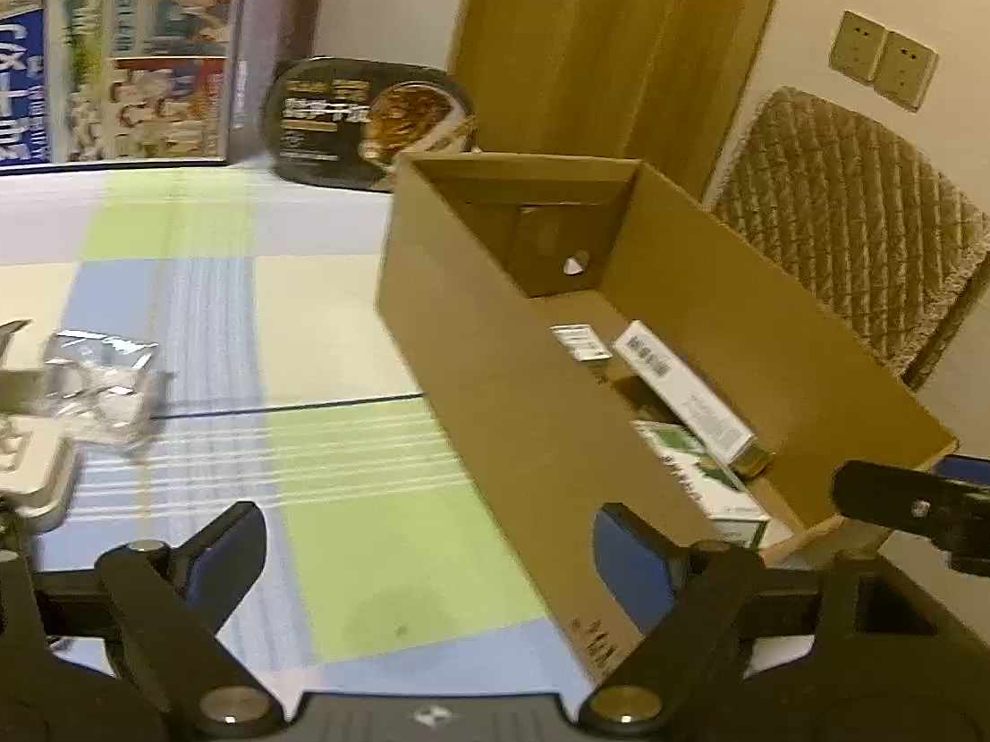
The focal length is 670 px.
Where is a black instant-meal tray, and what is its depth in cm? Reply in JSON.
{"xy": [368, 118], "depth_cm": 62.2}
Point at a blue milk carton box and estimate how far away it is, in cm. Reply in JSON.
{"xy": [98, 60], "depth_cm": 52.6}
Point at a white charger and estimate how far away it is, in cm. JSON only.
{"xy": [14, 463], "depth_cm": 29.6}
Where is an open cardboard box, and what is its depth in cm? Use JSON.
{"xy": [497, 357], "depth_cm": 33.7}
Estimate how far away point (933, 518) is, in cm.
14.6
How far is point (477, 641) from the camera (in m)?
0.306
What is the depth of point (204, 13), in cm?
53.5
